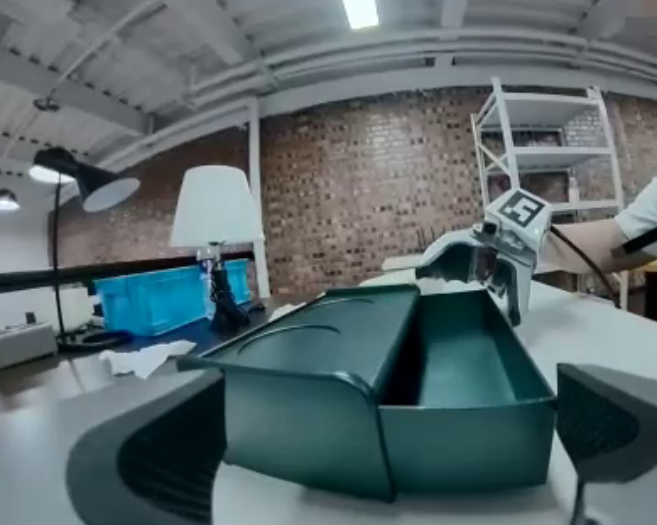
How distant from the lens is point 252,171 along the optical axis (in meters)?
2.444

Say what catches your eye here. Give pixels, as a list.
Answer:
- box (390, 399)

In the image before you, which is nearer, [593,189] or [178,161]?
[593,189]

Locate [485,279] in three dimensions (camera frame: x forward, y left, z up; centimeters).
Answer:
(33.5, -23.4, -2.9)

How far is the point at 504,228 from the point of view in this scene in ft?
0.932

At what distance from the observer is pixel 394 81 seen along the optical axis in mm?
2061

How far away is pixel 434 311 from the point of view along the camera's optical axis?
31.3 cm

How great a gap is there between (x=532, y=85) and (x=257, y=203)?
3.010m

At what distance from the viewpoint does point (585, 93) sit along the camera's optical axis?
1.464m

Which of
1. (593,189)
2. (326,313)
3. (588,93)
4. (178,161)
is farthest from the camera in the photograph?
(178,161)

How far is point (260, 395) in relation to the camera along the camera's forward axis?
134 mm

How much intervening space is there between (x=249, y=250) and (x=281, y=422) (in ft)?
8.316

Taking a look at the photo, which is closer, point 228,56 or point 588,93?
point 588,93

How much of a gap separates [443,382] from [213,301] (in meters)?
0.534

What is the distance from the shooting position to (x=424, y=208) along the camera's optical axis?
6.863 ft

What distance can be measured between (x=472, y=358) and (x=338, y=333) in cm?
15.5

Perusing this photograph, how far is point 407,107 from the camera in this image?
2.064 metres

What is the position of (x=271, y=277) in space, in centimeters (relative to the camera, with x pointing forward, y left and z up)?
(257.1, 56.5, -14.9)
